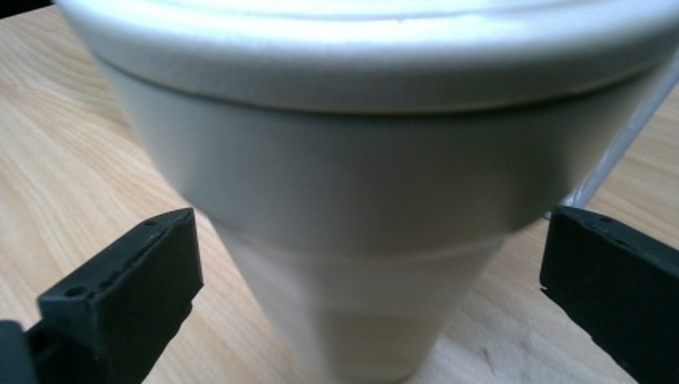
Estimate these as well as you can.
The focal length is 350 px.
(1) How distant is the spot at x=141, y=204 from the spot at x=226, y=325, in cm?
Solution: 9.7 centimetres
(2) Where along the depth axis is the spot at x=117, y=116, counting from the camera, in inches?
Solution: 10.4 inches
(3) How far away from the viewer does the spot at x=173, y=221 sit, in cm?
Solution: 7.2 centimetres
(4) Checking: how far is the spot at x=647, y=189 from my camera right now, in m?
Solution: 0.200 metres
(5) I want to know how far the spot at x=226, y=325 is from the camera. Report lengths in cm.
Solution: 15.2 centimetres
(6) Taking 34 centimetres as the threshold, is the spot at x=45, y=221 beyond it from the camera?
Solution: no
